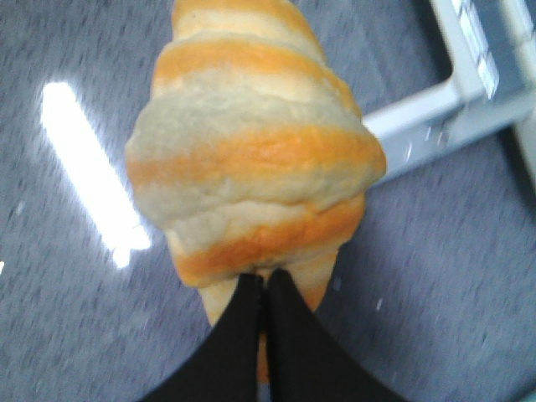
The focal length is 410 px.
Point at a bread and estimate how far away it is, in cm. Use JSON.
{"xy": [254, 159], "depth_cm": 11.6}
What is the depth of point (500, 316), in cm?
28.3
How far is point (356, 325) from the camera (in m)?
0.264
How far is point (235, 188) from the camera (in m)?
0.119
